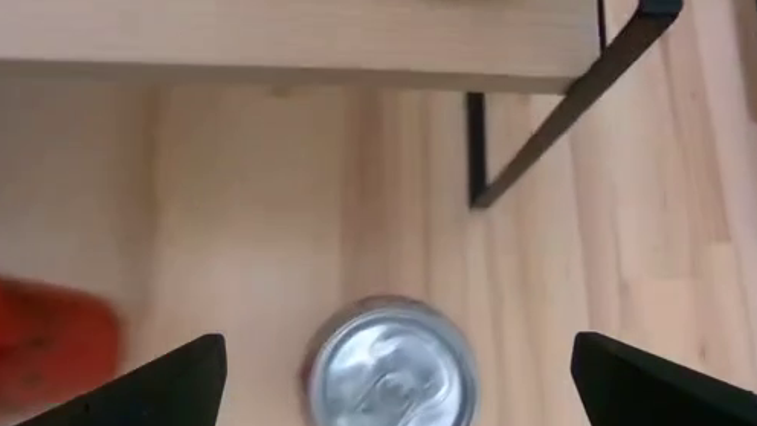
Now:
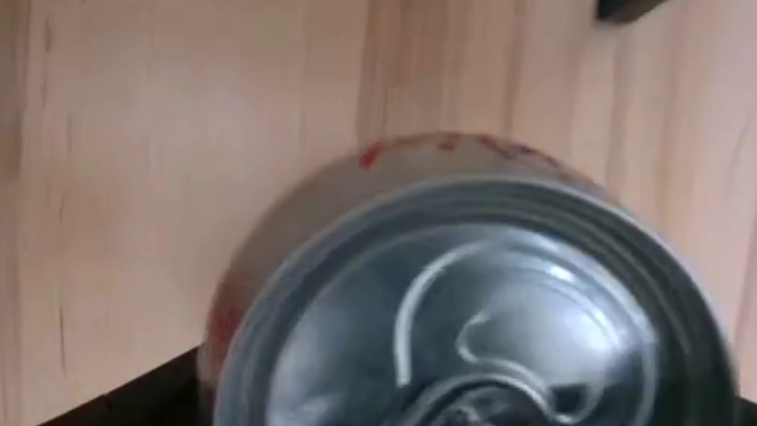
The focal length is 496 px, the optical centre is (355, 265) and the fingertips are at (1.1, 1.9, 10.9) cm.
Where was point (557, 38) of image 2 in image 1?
[450, 219]
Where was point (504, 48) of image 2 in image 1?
[420, 227]
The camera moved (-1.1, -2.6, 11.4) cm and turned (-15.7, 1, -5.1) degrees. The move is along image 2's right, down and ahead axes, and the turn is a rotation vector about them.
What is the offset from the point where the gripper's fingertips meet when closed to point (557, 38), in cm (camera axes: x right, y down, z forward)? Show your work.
Match in image 1: (450, 219)
Lens distortion: small
With the camera's turn undone = (450, 219) rotated by (15.7, -1, 5.1) degrees = (457, 84)
Disparity in x = 457 - 557 = -100 px
Pixels from centre = 457 - 355 = 102 px
Depth = (focal length * move right - pixels from centre * move ahead) / disparity = (496 * (-1.1) - 102 * 11.4) / (-100) = (-545.6 - 1162.8) / (-100) = -1708.4 / (-100) = 17.1 cm
Right of the camera = (x - centre x) * depth / focal length = (557 - 355) * 17.1 / 496 = 7.0 cm
Down from the camera = (y - centre y) * depth / focal length = (38 - 265) * 17.1 / 496 = -7.8 cm
From the fingertips = (right, down, depth) - fingertips = (7.0, -7.8, 17.1) - (1.1, 1.9, 10.9) = (5.9, -9.7, 6.2) cm
Would the fingertips close on that exact spot? no
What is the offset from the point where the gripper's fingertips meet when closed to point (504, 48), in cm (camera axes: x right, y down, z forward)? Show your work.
Match in image 1: (420, 227)
Lens distortion: small
With the camera's turn undone = (420, 227) rotated by (15.7, -1, 5.1) degrees = (424, 90)
Disparity in x = 424 - 504 = -80 px
Pixels from centre = 424 - 355 = 69 px
Depth = (focal length * move right - pixels from centre * move ahead) / disparity = (496 * (-1.1) - 69 * 11.4) / (-80) = (-545.6 - 786.6) / (-80) = -1332.2 / (-80) = 16.7 cm
Right of the camera = (x - centre x) * depth / focal length = (504 - 355) * 16.7 / 496 = 5.0 cm
Down from the camera = (y - centre y) * depth / focal length = (48 - 265) * 16.7 / 496 = -7.3 cm
From the fingertips = (right, down, depth) - fingertips = (5.0, -7.3, 16.7) - (1.1, 1.9, 10.9) = (3.9, -9.2, 5.8) cm
Would the fingertips close on that exact spot? no
